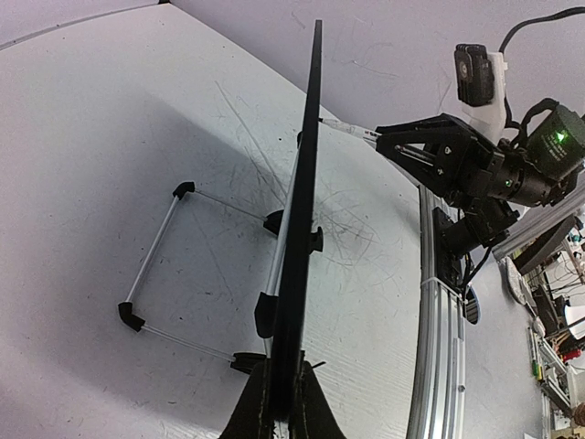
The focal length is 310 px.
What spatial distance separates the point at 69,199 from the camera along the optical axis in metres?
0.234

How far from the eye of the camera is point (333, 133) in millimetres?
565

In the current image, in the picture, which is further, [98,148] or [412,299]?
[412,299]

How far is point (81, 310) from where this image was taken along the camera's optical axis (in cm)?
19.5

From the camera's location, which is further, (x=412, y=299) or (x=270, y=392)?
(x=412, y=299)

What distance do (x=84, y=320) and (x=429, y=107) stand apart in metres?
0.662

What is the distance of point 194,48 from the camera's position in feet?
1.586

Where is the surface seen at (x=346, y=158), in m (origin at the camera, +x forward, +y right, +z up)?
(0.536, 0.109, 0.097)

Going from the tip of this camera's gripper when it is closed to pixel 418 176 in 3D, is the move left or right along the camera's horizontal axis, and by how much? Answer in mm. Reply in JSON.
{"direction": "right", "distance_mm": 120}

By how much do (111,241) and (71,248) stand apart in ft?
0.121

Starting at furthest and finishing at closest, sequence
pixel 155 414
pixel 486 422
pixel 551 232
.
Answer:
1. pixel 551 232
2. pixel 486 422
3. pixel 155 414

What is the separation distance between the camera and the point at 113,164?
28.1 centimetres

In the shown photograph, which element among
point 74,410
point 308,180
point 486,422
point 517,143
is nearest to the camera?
point 308,180

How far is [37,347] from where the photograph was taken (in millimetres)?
160

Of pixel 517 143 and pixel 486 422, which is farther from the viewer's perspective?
pixel 486 422

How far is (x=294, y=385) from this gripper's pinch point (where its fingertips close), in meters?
0.021

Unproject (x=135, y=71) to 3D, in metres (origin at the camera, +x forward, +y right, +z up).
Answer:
(0.370, -0.208, 0.198)

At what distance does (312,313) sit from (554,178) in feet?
0.945

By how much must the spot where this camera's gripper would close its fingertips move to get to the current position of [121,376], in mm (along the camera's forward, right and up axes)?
(92, -120, -67)

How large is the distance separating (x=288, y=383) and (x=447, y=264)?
516 millimetres

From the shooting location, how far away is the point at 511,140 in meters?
0.257

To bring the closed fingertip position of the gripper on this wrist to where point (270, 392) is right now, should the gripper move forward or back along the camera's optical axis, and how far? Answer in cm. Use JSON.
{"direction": "back", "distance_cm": 2.1}

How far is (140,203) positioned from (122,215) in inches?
0.90

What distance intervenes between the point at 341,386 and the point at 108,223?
273 millimetres

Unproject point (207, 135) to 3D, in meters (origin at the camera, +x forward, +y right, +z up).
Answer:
(0.377, -0.098, 0.098)

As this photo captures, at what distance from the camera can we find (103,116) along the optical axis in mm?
302

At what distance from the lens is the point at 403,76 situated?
1.818 feet
